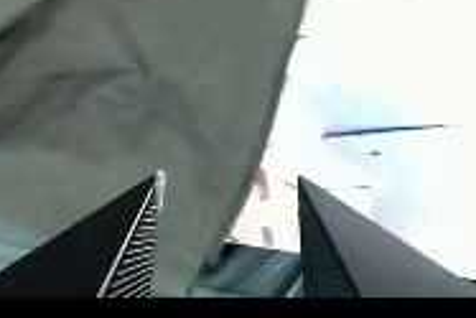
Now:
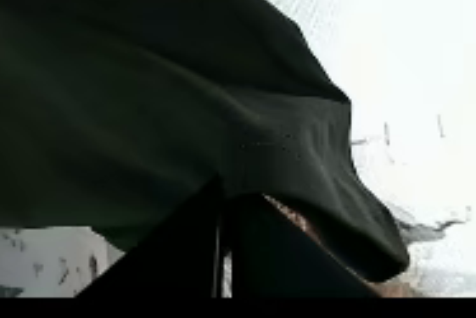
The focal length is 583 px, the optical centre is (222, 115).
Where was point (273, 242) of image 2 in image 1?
on the gripper
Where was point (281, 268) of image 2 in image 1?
on the gripper
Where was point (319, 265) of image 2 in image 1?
on the gripper
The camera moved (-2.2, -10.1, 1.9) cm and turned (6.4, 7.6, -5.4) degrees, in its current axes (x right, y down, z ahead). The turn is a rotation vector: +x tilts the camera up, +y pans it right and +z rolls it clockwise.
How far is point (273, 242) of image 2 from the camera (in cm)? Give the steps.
In image 1: it moves with the camera, so can't triangulate
Estimated depth ≈ 14.8 cm
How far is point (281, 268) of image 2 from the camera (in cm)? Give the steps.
In image 1: it moves with the camera, so can't triangulate
Estimated depth ≈ 13.5 cm
